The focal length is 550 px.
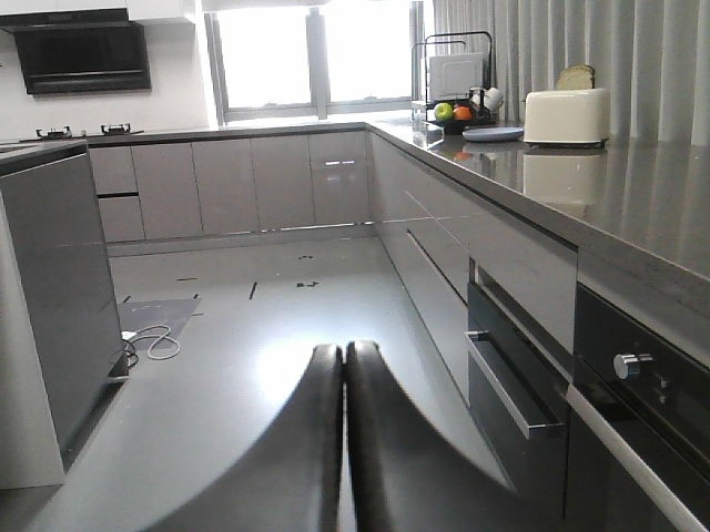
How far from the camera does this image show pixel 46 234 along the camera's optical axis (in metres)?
1.614

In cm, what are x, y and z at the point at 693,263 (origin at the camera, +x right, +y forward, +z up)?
(38.2, 59.9, -2.3)

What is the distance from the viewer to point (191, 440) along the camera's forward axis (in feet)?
5.664

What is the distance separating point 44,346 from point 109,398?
0.532 m

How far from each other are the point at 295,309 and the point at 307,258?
903 mm

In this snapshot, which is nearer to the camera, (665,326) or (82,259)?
(665,326)

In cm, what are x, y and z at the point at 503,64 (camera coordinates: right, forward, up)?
(81.1, 276.6, 89.0)

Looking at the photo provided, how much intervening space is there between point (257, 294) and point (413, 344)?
3.468 feet

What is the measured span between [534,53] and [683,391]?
6.509ft

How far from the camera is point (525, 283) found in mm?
1075

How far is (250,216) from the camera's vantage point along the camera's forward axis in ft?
13.229

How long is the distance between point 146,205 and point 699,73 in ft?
11.416

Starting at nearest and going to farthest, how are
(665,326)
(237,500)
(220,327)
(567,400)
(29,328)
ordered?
(237,500) → (665,326) → (567,400) → (29,328) → (220,327)

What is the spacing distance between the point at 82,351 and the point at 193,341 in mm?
676

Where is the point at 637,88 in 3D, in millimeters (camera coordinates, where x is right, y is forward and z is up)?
(850, 1589, 443)

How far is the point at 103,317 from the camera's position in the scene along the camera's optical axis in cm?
201.3

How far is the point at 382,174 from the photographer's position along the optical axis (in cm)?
319.9

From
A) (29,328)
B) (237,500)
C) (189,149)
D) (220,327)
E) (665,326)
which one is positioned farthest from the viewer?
(189,149)

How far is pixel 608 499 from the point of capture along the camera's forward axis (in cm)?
81.1

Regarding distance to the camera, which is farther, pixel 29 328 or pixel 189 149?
pixel 189 149

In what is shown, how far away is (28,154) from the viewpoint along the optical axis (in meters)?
1.554

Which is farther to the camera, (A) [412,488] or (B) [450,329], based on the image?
(B) [450,329]

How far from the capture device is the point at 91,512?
1.439 m
